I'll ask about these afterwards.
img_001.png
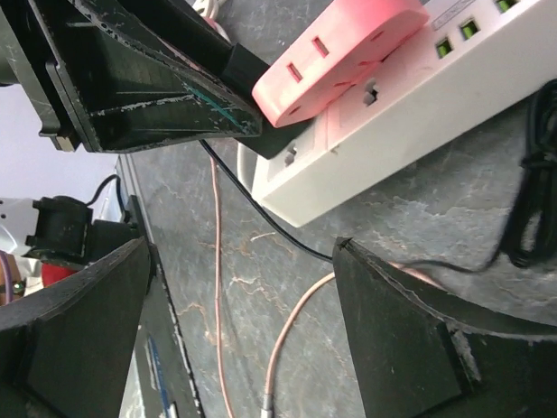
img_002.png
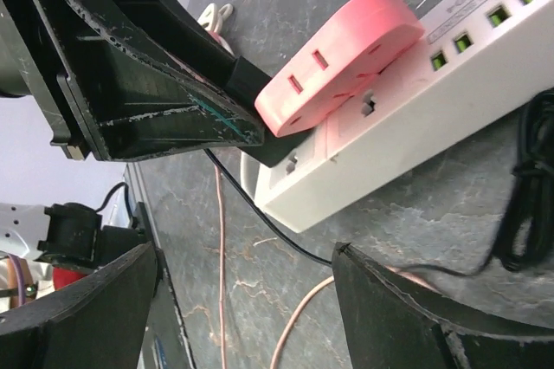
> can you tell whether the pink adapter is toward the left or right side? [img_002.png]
Right
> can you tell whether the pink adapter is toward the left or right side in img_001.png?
Right
